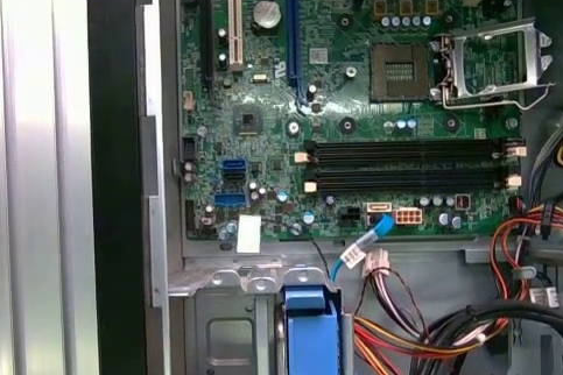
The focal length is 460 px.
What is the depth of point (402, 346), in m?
0.28
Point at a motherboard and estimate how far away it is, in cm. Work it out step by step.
Pixel: (333, 112)
Endpoints: (182, 98), (505, 98)
Apparent size = 505 − 182 = 323 px
Real size ≈ 22.9 cm
Depth = focal length × real size ÷ apparent size = 460 × 22.9 ÷ 323 = 32.6 cm
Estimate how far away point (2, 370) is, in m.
0.36
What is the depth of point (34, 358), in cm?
35.7
